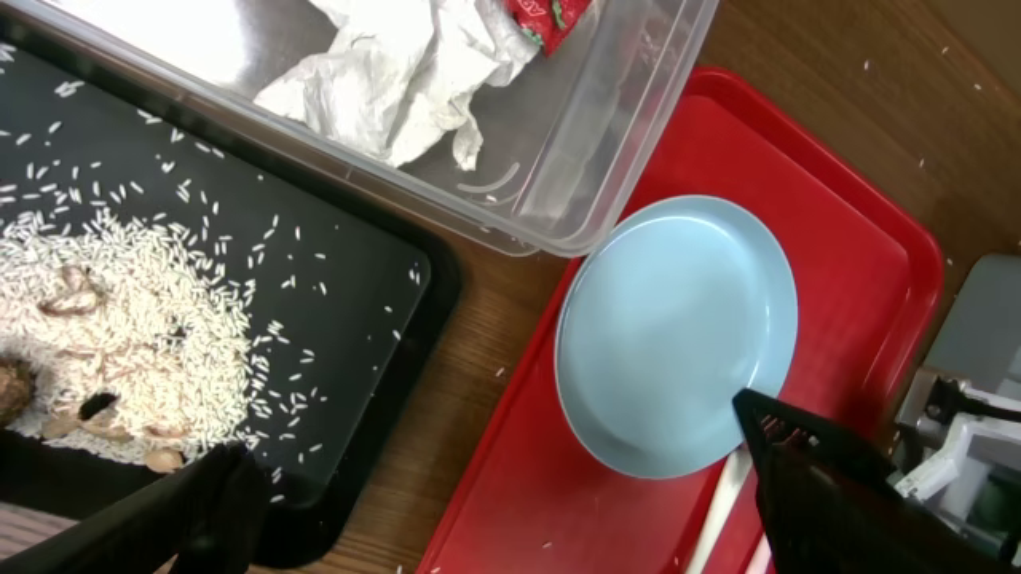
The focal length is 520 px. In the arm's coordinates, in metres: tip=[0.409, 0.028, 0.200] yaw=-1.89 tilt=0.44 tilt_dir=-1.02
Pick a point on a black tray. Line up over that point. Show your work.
Black tray: at (388, 268)
Going straight down, the gripper lands at: (402, 303)
Offset right in the picture ≈ -0.008 m
Offset up in the picture ≈ 0.021 m
Picture right, in the arm's axes = (cos(yaw), sin(yaw)) = (cos(-1.89), sin(-1.89)) = (-0.314, -0.949)
Picture up, in the arm's axes = (-sin(yaw), cos(yaw)) = (0.949, -0.314)
Move = offset right × picture right + offset up × picture up = -0.008 × (-0.314, -0.949) + 0.021 × (0.949, -0.314) = (0.022, 0.001) m
Goal = tip + move = (0.409, 0.028) + (0.022, 0.001) = (0.431, 0.029) m
Length of the move = √(0.022² + 0.001²) = 0.022 m
Lined up before moving (within 0.02 m)? 0.022 ≥ 0.02, so no
